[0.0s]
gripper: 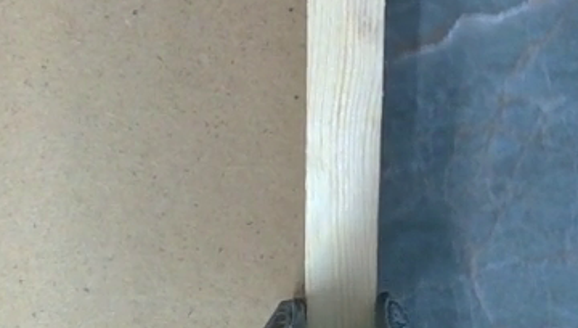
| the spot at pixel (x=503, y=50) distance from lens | 153 millimetres |
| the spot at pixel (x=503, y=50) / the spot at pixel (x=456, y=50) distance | 10 millimetres |
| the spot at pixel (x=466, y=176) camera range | 156 millimetres |
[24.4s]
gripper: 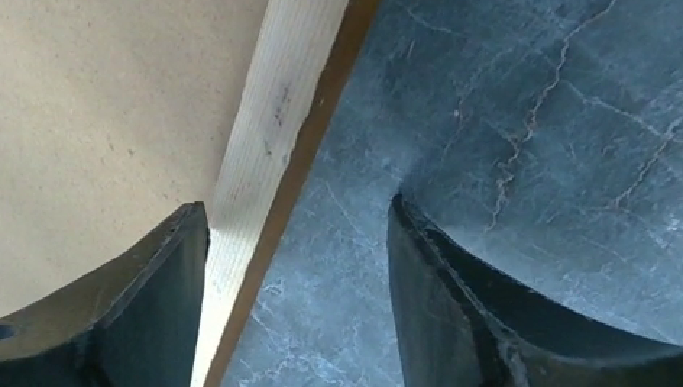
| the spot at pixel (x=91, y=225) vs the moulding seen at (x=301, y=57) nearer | The moulding seen at (x=301, y=57) |
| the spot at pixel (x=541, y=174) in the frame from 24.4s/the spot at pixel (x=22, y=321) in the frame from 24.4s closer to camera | The spot at pixel (x=22, y=321) in the frame from 24.4s |
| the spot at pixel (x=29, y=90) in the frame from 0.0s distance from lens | 159 millimetres |
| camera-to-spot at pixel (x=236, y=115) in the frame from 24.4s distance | 148 millimetres |
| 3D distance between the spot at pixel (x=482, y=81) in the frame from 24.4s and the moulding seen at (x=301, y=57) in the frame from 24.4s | 37 millimetres |
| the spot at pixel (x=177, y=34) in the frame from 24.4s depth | 141 millimetres |
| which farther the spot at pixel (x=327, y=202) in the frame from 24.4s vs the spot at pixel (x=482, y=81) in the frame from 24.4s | The spot at pixel (x=327, y=202) in the frame from 24.4s |
